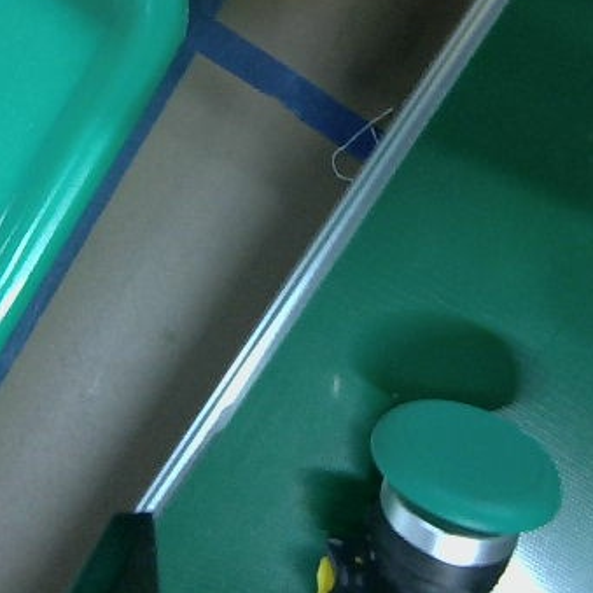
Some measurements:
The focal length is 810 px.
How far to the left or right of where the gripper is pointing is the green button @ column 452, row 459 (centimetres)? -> 1.2cm to the right
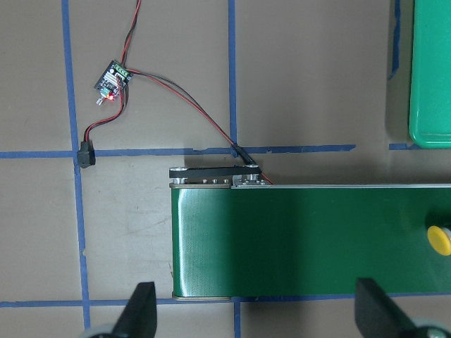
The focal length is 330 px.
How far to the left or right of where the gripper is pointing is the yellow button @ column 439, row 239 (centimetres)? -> 25.7cm to the right
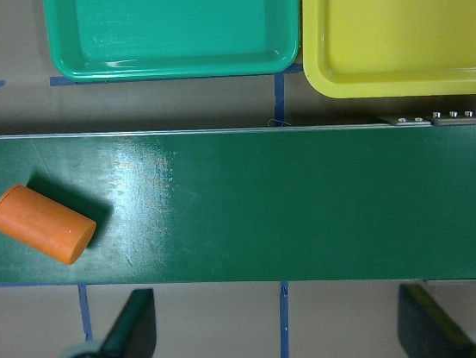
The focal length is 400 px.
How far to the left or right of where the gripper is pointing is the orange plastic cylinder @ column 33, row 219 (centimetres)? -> 20.7cm to the left
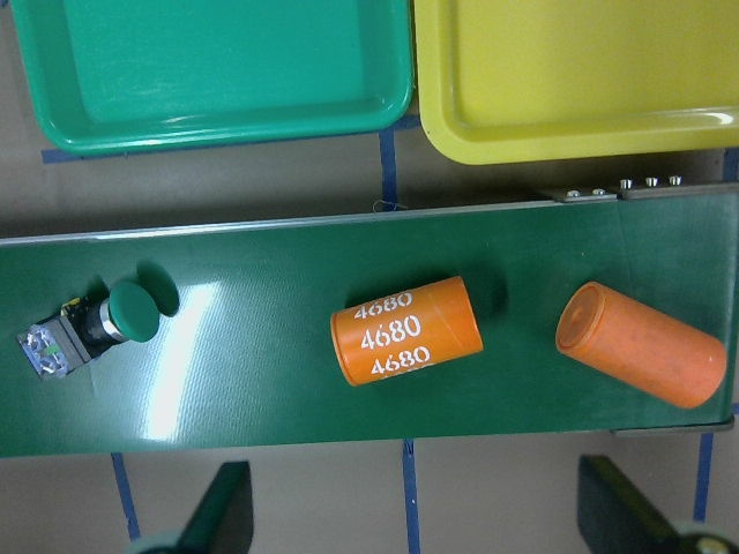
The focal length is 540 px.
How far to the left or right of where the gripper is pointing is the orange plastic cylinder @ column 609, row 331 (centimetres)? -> 11.9cm to the right
